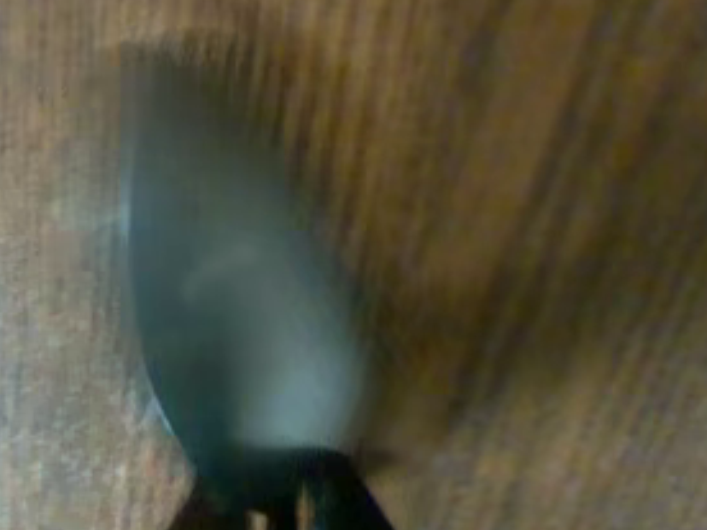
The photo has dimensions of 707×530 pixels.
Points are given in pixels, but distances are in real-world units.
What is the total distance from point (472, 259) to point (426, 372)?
0.015 meters

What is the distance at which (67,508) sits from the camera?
9.9 cm

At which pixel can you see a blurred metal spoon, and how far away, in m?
(231,293), 0.089 m

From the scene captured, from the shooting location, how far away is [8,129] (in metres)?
0.076

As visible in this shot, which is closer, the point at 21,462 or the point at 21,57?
the point at 21,57

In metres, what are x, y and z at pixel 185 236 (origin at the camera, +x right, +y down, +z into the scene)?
(-0.017, -0.003, 0.085)

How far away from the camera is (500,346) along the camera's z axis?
0.325 feet

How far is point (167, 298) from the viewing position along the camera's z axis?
0.088 m

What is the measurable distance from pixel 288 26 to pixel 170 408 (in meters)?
0.045

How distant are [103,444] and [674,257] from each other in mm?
69

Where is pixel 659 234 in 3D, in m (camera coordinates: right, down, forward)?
(0.034, -0.004, 0.096)

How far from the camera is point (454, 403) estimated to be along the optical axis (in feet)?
0.335

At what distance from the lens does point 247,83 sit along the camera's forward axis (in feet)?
0.259

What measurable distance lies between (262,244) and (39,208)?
0.023m

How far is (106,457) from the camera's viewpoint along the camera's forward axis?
97 mm

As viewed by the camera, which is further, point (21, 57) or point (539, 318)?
point (539, 318)

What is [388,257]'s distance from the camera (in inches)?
3.57

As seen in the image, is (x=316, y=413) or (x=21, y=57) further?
(x=316, y=413)
